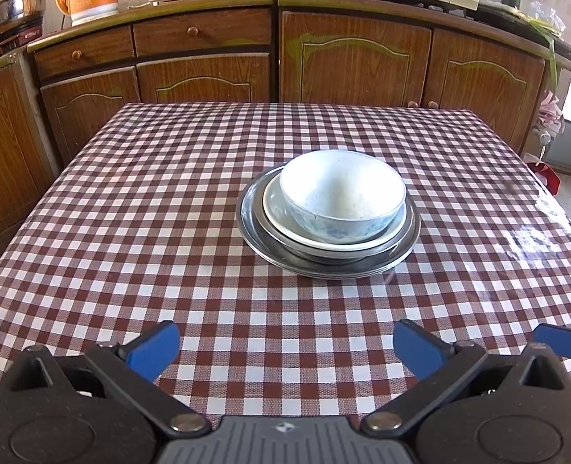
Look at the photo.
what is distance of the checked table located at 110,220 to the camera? Somewhere near 16.1 inches.
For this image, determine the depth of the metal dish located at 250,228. Its depth is about 14.2 inches.
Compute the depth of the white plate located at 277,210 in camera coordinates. Its depth is about 14.2 inches.
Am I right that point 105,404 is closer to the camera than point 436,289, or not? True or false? true
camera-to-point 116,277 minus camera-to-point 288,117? That's about -12.3 inches.
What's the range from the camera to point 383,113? 27.3 inches from the camera.
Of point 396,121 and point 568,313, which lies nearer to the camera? I'd say point 568,313.
